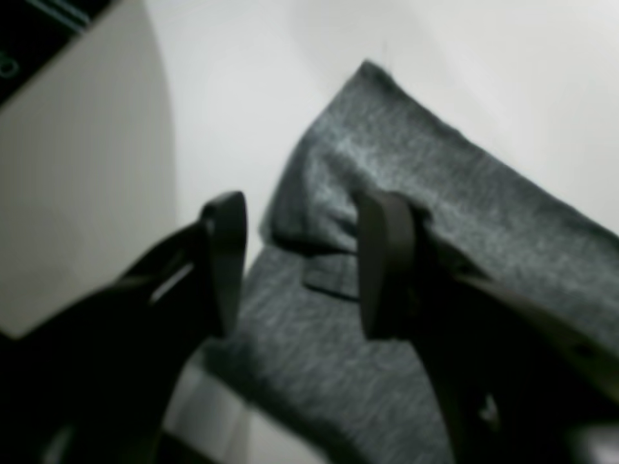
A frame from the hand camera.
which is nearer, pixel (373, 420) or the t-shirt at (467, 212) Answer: Of pixel (373, 420) and the t-shirt at (467, 212), the lower depth value goes to pixel (373, 420).
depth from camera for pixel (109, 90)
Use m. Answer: Pixel (109, 90) is at a depth of 0.202 m.
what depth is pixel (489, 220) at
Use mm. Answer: In this image, the depth of pixel (489, 220) is roughly 220 mm.
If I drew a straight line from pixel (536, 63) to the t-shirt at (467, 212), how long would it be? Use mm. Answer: Straight-line distance, pixel (536, 63) to the t-shirt at (467, 212): 145 mm.
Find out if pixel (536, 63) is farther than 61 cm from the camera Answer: no
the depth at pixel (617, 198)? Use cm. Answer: Pixel (617, 198) is at a depth of 23.8 cm.
